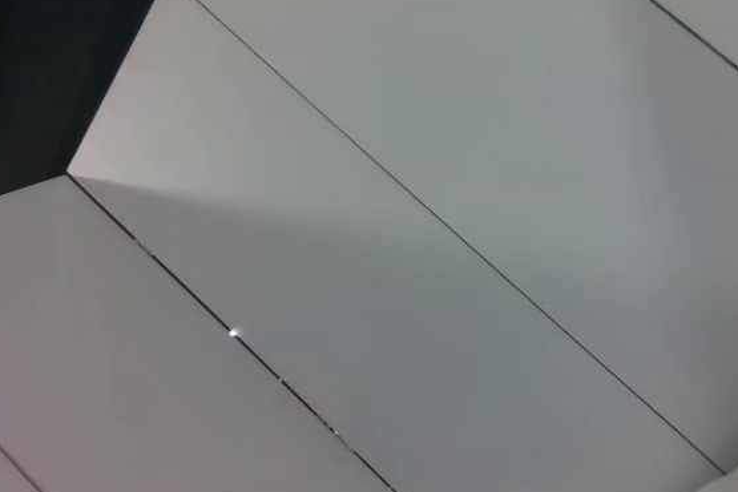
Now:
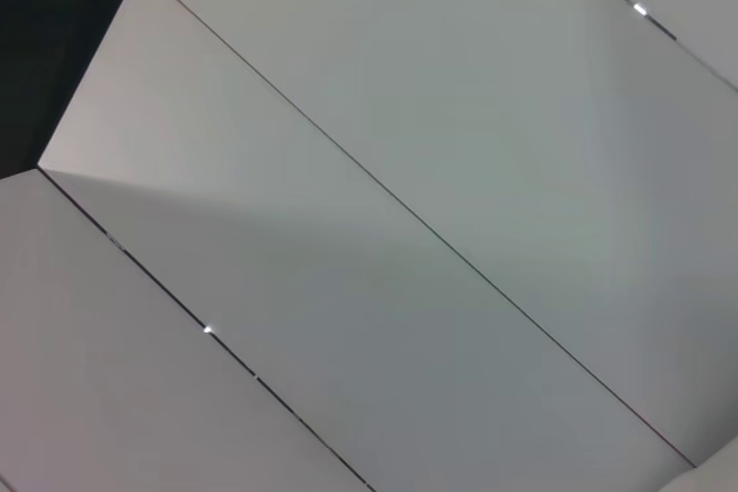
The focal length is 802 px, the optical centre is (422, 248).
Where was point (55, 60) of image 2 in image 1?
[83, 68]
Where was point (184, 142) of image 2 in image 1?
[209, 148]
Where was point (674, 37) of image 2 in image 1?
[699, 38]
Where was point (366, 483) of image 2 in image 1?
[390, 487]
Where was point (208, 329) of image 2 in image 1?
[233, 332]
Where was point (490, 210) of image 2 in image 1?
[513, 213]
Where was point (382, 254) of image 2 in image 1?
[405, 258]
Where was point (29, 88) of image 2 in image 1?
[58, 96]
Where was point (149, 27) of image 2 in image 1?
[175, 34]
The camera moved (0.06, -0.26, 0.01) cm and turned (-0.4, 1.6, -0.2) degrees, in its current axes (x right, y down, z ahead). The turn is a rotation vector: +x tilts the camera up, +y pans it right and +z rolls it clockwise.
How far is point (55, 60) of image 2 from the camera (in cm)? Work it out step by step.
Same point in image 1: (83, 68)
Lens distortion: small
Without the rotation = (83, 68) rotated by (0.4, -1.6, 0.2) degrees = (56, 59)
Parallax in x = 56 − 55 = 1 px, too small to triangulate
Depth ≈ 195.7 cm
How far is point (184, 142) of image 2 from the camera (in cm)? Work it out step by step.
Same point in image 1: (209, 148)
Lens distortion: small
Without the rotation = (209, 148) rotated by (0.4, -1.6, 0.2) degrees = (185, 141)
Parallax in x = 185 − 184 = 1 px, too small to triangulate
Depth ≈ 110.0 cm
